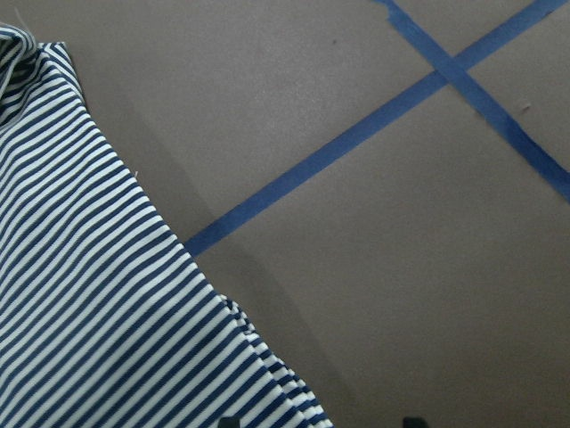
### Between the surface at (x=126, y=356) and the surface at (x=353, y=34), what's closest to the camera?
surface at (x=126, y=356)

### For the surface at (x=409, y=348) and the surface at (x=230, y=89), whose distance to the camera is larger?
surface at (x=230, y=89)

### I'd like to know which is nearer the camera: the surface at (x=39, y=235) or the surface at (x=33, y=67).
surface at (x=39, y=235)

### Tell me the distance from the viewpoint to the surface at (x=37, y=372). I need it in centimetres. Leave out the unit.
17.6

